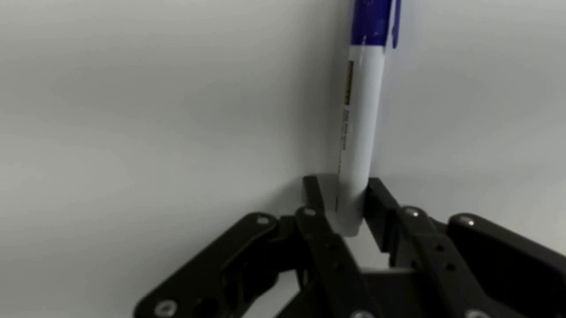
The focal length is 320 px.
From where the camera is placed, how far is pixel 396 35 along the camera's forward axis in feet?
0.465

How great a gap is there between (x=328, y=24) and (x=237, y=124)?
0.207ft

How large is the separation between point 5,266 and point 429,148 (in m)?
0.246

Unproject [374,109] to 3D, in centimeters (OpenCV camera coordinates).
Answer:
(4.0, -2.3, 14.5)

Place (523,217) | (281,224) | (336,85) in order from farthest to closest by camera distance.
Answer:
(523,217) > (336,85) > (281,224)

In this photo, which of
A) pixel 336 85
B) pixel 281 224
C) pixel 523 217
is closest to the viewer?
pixel 281 224

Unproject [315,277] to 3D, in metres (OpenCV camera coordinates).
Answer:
(0.008, 0.032, 0.089)

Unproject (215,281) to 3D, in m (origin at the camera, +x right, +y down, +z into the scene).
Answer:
(-0.019, 0.033, 0.090)

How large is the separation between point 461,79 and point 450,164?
0.043 metres

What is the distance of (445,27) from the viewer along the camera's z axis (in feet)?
0.478

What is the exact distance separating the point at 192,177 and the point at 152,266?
0.063 metres

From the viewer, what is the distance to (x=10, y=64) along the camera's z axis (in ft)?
0.493

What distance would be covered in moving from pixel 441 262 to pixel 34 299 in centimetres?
22.8

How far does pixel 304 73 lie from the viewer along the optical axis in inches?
5.99

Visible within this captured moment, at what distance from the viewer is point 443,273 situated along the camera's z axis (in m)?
0.086

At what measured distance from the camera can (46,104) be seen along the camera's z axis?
0.513ft

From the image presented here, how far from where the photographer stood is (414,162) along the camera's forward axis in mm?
168

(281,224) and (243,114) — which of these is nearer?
(281,224)

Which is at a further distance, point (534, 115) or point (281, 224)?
point (534, 115)

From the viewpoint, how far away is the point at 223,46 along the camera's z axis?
0.148 m

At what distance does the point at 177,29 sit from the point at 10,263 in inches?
6.58

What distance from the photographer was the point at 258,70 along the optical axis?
0.498 ft
